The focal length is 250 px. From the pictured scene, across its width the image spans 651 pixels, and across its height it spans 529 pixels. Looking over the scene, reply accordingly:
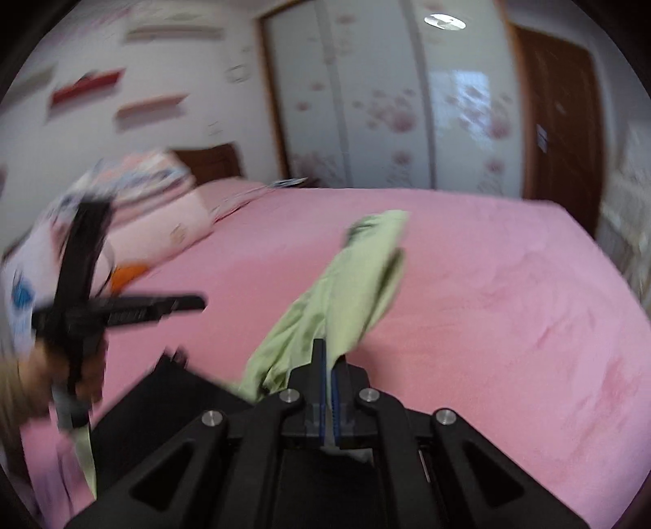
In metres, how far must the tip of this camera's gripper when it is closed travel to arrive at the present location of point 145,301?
0.171

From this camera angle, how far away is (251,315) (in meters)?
0.462

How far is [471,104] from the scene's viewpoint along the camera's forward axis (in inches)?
46.37

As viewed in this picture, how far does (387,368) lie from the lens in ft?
1.025

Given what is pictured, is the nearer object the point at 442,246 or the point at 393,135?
the point at 442,246

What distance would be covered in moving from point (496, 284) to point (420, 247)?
0.749 feet

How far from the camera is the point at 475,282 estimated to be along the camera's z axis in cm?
44.1

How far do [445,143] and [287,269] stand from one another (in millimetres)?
1580

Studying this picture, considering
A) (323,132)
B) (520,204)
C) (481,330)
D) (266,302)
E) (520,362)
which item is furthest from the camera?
(323,132)

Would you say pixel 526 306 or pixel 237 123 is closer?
pixel 526 306

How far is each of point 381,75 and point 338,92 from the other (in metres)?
0.393

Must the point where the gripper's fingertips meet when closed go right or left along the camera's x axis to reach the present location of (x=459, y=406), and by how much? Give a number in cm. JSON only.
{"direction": "right", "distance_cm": 15.7}

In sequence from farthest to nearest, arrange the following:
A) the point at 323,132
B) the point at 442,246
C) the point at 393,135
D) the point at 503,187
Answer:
the point at 323,132 → the point at 393,135 → the point at 503,187 → the point at 442,246

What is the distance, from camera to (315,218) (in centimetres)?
93.6

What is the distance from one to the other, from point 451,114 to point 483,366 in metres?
1.762

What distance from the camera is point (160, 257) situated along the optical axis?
784 millimetres

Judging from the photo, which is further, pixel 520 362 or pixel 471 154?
pixel 471 154

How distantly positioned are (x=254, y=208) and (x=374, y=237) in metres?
1.195

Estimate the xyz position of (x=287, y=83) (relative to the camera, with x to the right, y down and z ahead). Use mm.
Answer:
(-370, -1814, 1755)

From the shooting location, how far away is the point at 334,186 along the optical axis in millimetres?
2129

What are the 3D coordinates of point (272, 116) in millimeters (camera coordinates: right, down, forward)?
(-514, -1542, 1960)

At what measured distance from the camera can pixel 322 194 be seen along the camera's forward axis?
4.119 feet

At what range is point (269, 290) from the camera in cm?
53.4

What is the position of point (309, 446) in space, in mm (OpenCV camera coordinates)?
(-6, 56, 71)

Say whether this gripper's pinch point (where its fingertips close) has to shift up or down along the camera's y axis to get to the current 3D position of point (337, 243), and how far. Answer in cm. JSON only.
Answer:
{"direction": "up", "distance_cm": 14.1}

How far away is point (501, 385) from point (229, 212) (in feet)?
4.460

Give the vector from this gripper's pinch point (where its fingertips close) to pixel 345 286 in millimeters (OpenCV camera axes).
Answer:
(10, -33, 18)
